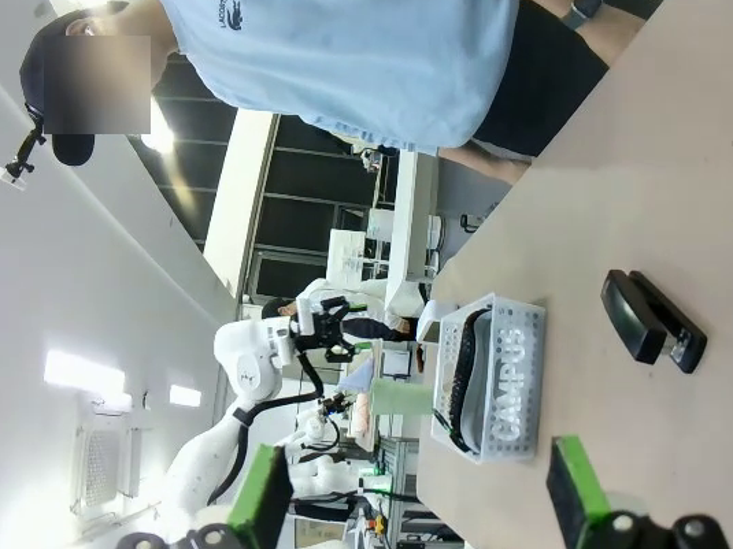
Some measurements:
Query: What's the camera's distance to the black stapler near 651,318, in m? Answer in a sentence.
Result: From the viewpoint of this photo, the black stapler near 651,318 is 0.3 meters away.
Query: How much extra depth does the point at 230,221 have over the point at 17,3, in m? Answer in a sentence.
Result: Subtracting the depth of the point at 17,3 from that of the point at 230,221 gives 4.2 meters.
Query: checking depth order, the point at 681,22 or the point at 228,311 nearer the camera? Answer in a sentence.
Result: From the camera's viewpoint, the closer of the point at 681,22 and the point at 228,311 is the point at 681,22.
Query: Need to know the nearer one: the point at 85,203 or the point at 380,174. Answer in a sentence.
Result: The point at 85,203 and the point at 380,174 differ in depth, and the closer of them is the point at 85,203.
Query: What's the distance to the point at 26,505 from the camera position, in m? Answer in a sentence.
Result: The point at 26,505 has a depth from the camera of 1.9 meters.
Query: how far away is the point at 380,174 from the black stapler near 651,318
[m] Answer in a sentence.
Result: The real-world distance between the black stapler near 651,318 and the point at 380,174 is approximately 5.8 meters.
